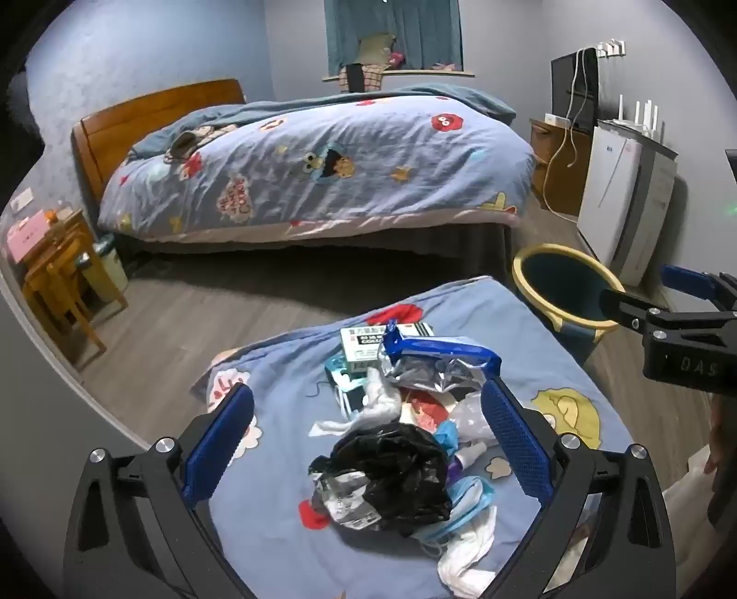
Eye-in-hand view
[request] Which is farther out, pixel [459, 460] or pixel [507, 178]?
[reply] Pixel [507, 178]
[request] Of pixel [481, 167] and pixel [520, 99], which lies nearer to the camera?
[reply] Pixel [481, 167]
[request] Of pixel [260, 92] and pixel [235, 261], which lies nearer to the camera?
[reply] Pixel [235, 261]
